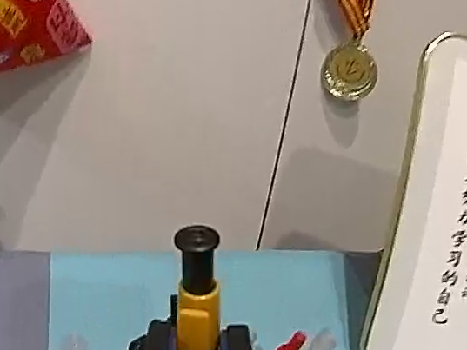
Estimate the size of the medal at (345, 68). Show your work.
True span ≈ 6.5 cm
Edge pixels: (332, 49), (365, 96)
Apparent span = sqrt((365 - 332)^2 + (96 - 49)^2) = 57 px
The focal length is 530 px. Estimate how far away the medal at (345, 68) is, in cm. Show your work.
Distance = focal length * true span / apparent span = 530 * 6.5 / 57 = 60.4 cm
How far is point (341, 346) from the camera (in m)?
0.372
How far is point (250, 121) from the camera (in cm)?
61.1
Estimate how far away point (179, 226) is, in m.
0.679
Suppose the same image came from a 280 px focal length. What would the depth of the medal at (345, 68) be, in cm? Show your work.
Distance = focal length * true span / apparent span = 280 * 6.5 / 57 = 31.9 cm
